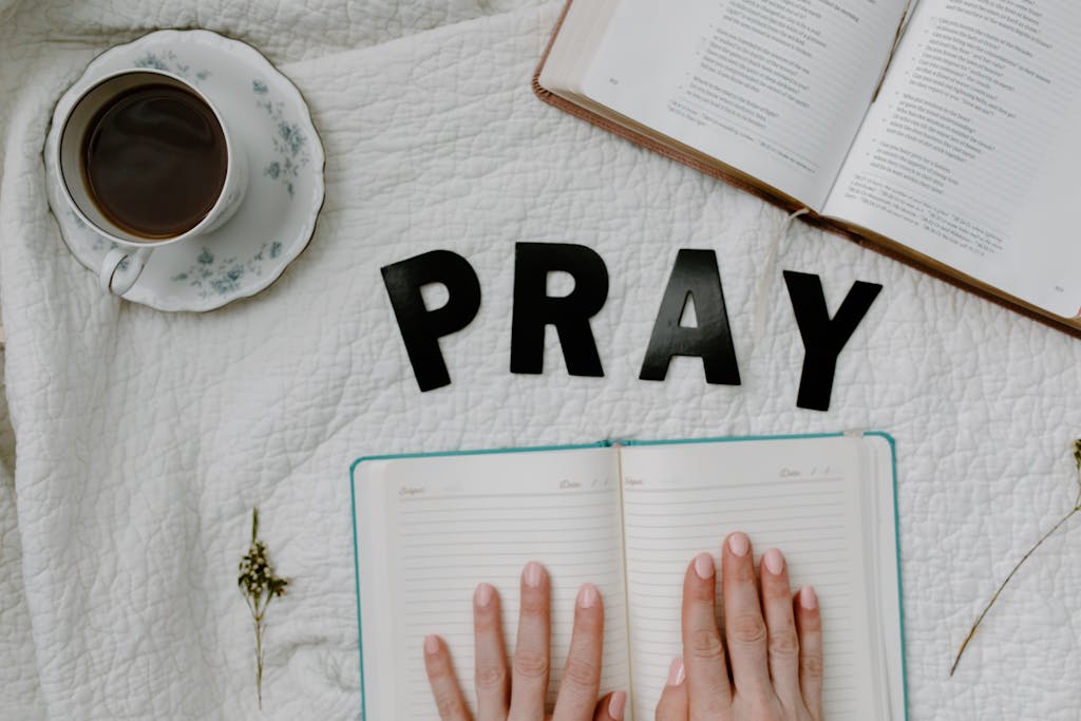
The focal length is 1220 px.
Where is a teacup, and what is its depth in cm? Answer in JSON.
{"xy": [147, 168], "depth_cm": 61.9}
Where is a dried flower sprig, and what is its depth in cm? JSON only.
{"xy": [259, 590], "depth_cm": 66.9}
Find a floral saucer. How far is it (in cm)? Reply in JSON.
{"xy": [268, 163], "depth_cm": 64.5}
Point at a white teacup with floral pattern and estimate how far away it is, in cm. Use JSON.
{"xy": [88, 209], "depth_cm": 60.3}
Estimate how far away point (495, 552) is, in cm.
65.4
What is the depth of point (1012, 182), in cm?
63.4
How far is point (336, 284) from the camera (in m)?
0.672
